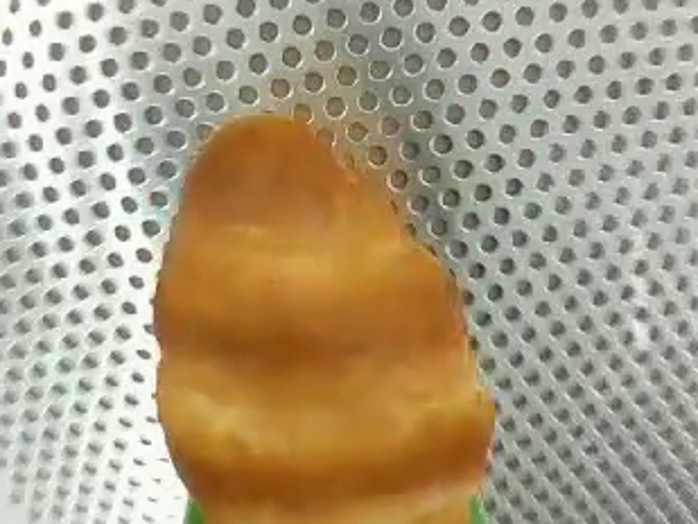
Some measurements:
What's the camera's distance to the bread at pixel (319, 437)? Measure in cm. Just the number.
10.4
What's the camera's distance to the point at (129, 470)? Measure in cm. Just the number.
23.2
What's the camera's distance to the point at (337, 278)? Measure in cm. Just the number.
10.7
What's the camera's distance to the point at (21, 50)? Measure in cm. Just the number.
18.8
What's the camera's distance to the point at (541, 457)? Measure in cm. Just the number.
23.6
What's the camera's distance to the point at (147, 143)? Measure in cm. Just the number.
20.0
